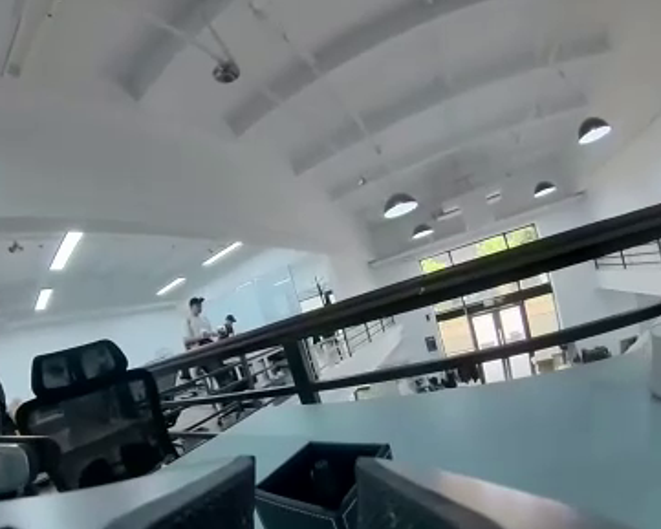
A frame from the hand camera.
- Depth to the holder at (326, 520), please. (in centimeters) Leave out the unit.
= 12.5
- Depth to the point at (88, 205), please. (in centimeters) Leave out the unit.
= 181.3
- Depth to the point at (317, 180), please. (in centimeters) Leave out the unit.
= 572.3
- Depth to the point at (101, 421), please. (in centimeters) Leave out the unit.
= 68.2
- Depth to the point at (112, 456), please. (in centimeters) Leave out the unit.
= 64.0
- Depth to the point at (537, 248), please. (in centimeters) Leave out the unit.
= 56.5
